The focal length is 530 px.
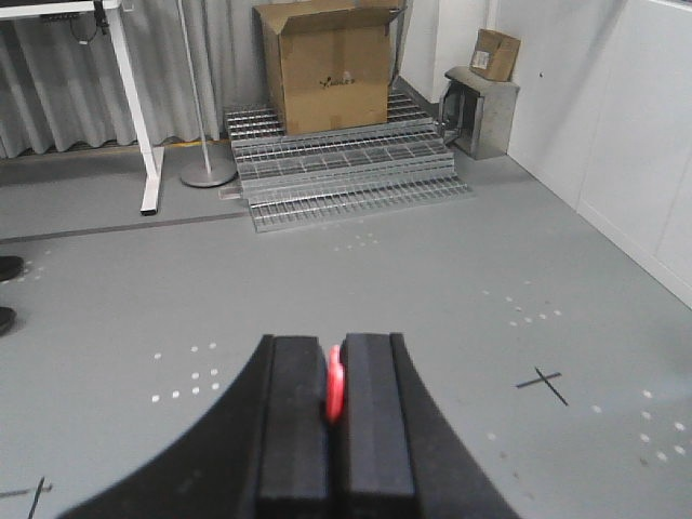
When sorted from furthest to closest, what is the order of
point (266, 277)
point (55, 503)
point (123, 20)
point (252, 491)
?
point (123, 20) → point (266, 277) → point (55, 503) → point (252, 491)

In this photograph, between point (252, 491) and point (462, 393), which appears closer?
point (252, 491)

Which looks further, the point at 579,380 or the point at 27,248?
the point at 27,248

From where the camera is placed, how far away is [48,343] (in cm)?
159.3

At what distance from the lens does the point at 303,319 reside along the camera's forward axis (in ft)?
5.431

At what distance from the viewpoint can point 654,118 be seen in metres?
1.703

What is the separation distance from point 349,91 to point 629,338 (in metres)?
1.432

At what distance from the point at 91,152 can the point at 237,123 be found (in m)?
0.800

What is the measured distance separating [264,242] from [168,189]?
646 millimetres

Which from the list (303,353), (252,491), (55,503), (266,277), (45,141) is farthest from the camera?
(45,141)

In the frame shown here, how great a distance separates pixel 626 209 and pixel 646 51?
52.9 cm

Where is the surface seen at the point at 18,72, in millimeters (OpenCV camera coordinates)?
(-1442, -733, 2459)

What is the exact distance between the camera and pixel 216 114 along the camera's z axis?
2747mm

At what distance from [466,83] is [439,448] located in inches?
100.66

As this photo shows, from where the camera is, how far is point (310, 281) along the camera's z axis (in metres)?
1.814

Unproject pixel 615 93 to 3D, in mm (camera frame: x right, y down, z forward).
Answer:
(970, -482, 1858)

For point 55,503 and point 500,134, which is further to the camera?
point 500,134

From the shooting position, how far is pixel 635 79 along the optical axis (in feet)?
5.780

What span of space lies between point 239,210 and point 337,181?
43.1 cm

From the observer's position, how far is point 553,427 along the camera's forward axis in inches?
51.70

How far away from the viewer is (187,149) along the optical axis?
2.751 metres

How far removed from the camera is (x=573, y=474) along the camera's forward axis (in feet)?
3.971

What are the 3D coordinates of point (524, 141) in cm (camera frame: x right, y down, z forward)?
(87.4, -42.4, 246.2)
